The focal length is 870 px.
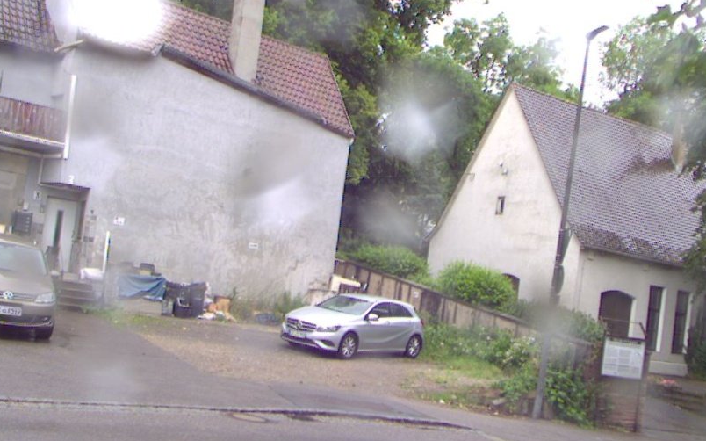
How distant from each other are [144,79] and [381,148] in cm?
2806

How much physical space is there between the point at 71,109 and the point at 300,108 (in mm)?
7136

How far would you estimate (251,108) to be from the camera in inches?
1079

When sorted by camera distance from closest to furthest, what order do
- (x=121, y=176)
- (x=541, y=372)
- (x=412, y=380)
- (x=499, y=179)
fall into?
(x=412, y=380) → (x=541, y=372) → (x=121, y=176) → (x=499, y=179)

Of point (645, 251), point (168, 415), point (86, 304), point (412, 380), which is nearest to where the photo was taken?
point (168, 415)

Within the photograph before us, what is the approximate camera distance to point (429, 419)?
47.5ft

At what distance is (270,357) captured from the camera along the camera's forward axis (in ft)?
59.8

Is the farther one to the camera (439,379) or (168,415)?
(439,379)

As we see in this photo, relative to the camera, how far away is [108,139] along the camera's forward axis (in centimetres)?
2515

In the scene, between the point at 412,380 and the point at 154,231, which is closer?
the point at 412,380

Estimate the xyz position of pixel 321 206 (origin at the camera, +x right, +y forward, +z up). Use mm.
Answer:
(-1037, 28577, 428)

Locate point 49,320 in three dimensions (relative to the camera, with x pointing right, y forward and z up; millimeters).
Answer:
(-5344, 15054, -1699)

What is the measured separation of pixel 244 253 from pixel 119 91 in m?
5.96

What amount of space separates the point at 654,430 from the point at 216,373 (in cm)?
1098

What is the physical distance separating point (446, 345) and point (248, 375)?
8.45 meters

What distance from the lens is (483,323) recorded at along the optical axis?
76.5 feet

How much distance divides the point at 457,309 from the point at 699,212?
10.8m

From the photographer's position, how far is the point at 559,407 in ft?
61.2

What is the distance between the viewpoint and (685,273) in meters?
29.7

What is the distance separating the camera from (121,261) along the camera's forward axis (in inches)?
996

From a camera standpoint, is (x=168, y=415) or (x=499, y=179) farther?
(x=499, y=179)

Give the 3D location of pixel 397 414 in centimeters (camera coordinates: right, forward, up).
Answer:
(75, 1430, -312)

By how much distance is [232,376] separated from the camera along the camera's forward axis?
15.4m
